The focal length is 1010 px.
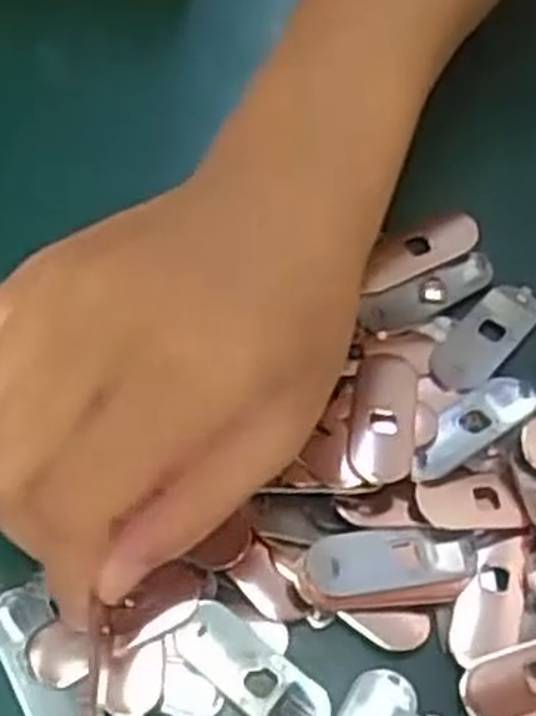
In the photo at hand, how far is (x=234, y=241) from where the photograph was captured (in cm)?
25.2

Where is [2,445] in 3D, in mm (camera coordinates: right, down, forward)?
(-60, 20, 227)

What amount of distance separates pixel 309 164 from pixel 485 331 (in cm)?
8.8

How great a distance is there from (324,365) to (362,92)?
88mm

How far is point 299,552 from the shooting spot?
283 mm

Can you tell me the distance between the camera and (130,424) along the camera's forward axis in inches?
8.51

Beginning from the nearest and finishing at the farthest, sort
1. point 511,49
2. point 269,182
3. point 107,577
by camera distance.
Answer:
point 107,577 → point 269,182 → point 511,49

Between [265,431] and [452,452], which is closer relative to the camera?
[265,431]

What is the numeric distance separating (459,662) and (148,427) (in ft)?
0.376

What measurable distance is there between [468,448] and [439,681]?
0.225 ft

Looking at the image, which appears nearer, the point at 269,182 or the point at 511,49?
the point at 269,182

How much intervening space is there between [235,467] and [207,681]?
0.066m

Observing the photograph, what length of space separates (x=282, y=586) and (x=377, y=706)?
0.140 feet

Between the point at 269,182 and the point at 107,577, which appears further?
the point at 269,182

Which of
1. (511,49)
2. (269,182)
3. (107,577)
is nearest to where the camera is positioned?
(107,577)

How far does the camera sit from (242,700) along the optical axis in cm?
26.3

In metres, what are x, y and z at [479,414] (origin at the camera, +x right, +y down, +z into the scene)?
(0.063, 0.017, 0.304)

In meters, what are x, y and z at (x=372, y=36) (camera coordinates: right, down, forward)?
(0.030, -0.091, 0.313)

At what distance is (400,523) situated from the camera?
0.290 meters

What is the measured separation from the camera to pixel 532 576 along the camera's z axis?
11.18 inches

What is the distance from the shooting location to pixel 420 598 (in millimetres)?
277

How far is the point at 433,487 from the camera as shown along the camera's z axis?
11.47 inches

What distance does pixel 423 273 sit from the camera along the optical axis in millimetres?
340
